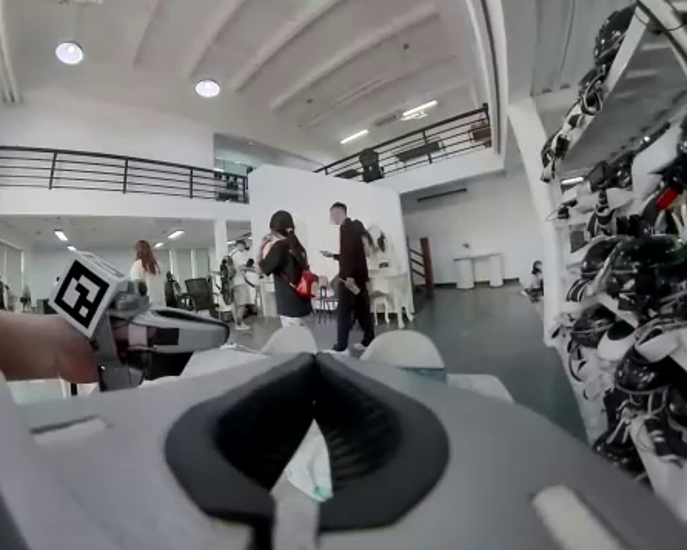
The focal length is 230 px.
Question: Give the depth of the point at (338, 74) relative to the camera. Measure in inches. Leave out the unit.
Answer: 196.5

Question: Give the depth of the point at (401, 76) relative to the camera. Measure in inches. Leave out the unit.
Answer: 198.7

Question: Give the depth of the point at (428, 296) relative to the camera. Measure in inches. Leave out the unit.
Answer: 202.3

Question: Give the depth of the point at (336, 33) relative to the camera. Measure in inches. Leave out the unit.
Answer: 145.8

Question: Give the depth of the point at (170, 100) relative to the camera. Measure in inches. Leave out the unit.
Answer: 149.6

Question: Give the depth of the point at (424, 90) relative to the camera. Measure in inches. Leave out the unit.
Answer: 229.3

